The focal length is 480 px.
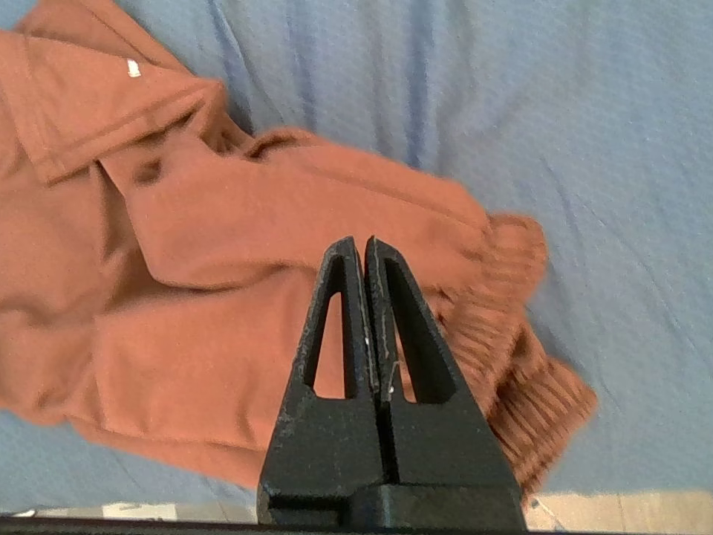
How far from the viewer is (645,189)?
0.979 ft

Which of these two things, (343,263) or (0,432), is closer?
(343,263)

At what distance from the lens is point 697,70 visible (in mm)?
298

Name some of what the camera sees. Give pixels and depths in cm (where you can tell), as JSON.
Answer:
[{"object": "garment", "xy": [139, 259]}, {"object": "waistband", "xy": [533, 371], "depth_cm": 27.6}]

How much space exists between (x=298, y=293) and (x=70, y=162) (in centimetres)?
19.9

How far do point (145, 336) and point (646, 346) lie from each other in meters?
0.296

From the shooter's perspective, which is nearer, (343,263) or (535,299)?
(343,263)

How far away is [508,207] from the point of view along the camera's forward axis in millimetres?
305

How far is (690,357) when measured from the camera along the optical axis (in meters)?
0.298

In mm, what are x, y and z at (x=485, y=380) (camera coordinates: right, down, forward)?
(62, 55, 237)

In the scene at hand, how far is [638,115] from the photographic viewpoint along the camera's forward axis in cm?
30.0

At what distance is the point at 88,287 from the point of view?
0.295 metres

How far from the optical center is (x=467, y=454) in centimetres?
7.6

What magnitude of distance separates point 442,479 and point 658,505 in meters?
0.903

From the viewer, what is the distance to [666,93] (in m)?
0.299

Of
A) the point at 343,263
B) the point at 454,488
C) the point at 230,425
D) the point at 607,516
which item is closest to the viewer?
the point at 454,488

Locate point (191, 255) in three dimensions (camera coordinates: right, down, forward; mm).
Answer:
(-81, -6, 229)

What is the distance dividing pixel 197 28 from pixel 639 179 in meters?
0.306
